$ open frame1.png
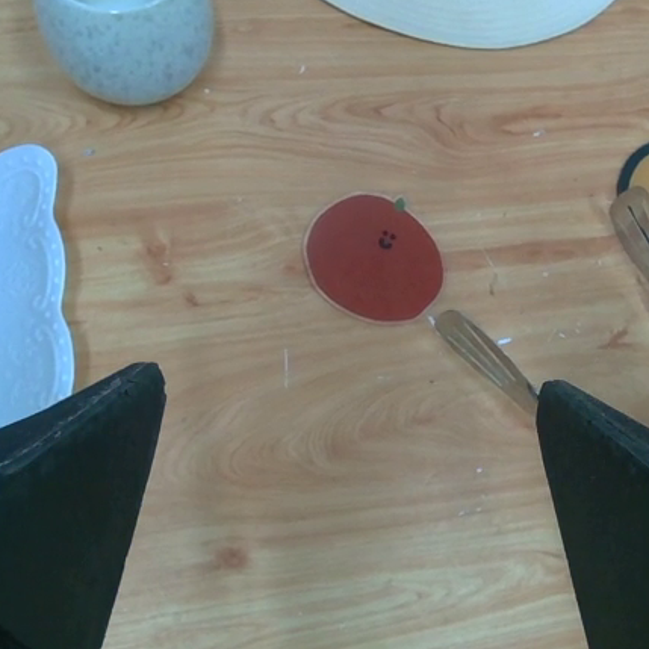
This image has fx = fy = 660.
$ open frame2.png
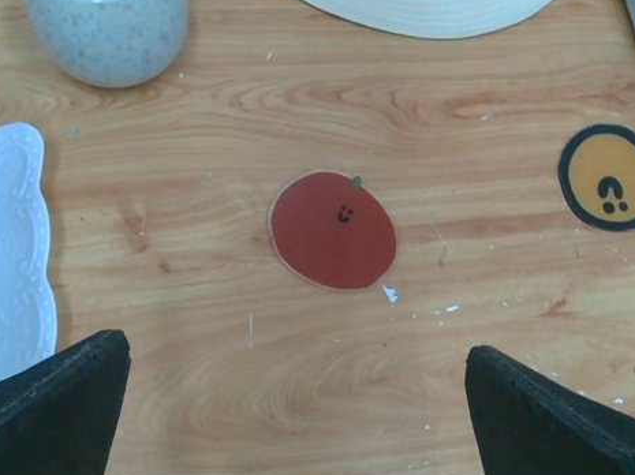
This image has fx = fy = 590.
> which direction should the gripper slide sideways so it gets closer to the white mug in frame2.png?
Left
